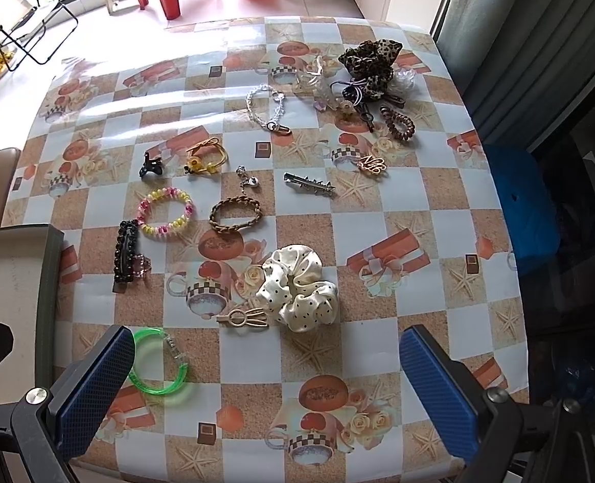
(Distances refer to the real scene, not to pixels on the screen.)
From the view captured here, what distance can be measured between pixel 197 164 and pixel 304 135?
145 mm

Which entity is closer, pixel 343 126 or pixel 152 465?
pixel 152 465

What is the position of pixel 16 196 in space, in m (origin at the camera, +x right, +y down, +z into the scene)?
(-0.458, -0.074, 0.358)

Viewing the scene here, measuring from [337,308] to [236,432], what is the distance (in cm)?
17.0

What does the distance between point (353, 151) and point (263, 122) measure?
0.412 feet

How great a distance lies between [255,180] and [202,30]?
1.127 feet

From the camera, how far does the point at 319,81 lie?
0.40 meters

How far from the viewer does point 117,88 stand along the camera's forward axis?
1.383ft

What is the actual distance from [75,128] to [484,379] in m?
0.70

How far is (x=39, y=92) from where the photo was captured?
3.709 ft

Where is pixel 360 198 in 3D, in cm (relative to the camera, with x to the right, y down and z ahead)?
(7.7, -5.2, 37.5)

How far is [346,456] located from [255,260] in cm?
24.3

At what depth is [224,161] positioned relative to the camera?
1.243 ft

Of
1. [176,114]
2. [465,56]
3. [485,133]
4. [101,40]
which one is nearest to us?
[176,114]

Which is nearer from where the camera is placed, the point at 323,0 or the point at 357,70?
the point at 357,70

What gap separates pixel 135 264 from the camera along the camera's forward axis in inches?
13.22

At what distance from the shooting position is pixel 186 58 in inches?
17.23

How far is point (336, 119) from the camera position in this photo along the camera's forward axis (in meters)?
0.41

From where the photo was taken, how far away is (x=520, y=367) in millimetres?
311

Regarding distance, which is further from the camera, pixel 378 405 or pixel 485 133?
pixel 485 133

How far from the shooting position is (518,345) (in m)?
0.32

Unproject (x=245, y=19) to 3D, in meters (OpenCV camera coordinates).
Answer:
(-0.086, -0.410, 0.468)

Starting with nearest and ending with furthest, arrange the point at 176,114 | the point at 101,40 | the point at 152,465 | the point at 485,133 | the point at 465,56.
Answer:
the point at 152,465
the point at 176,114
the point at 465,56
the point at 485,133
the point at 101,40
